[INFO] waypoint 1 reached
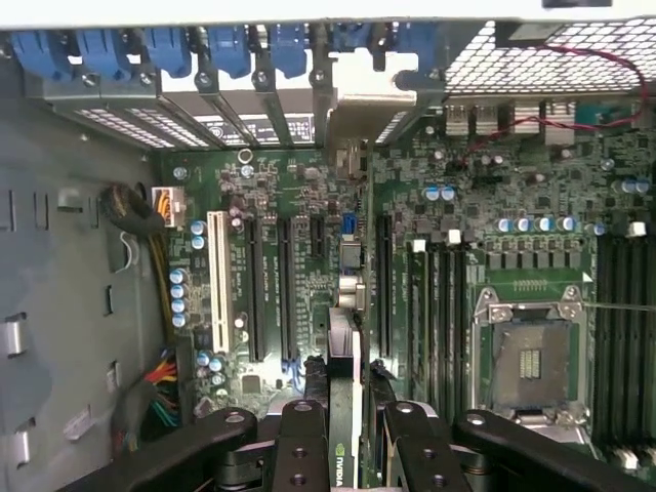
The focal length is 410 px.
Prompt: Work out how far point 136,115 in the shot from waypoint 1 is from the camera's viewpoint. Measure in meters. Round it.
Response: About 0.17m.

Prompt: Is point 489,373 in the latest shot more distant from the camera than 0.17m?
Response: Yes.

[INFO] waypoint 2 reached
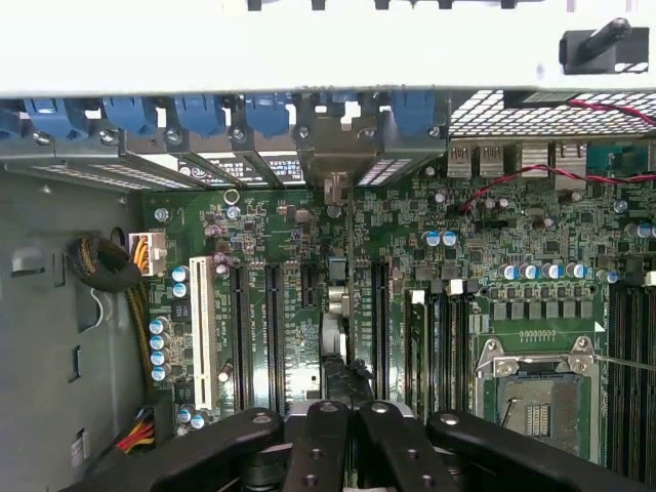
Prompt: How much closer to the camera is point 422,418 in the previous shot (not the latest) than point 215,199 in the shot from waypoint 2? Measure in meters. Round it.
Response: 0.13m.

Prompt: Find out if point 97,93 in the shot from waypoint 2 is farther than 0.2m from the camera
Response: No.

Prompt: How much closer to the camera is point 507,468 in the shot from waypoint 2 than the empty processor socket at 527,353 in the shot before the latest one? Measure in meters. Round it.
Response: 0.17m.

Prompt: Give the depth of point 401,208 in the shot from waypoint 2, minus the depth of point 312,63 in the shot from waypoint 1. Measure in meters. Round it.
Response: 0.09m.

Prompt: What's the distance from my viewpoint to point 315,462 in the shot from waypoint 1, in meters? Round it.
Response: About 0.08m.

